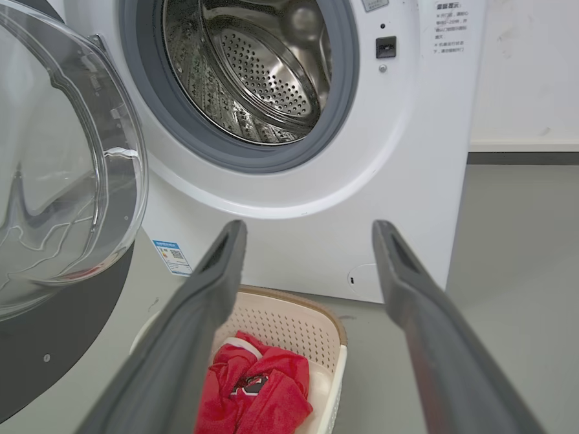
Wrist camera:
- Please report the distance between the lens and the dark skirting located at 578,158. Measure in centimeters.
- 86.4 centimeters
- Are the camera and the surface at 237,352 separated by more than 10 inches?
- Yes
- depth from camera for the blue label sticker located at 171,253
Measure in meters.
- 0.735 meters
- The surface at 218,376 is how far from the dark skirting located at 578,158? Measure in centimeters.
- 109.4 centimeters
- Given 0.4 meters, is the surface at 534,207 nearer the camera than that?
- No
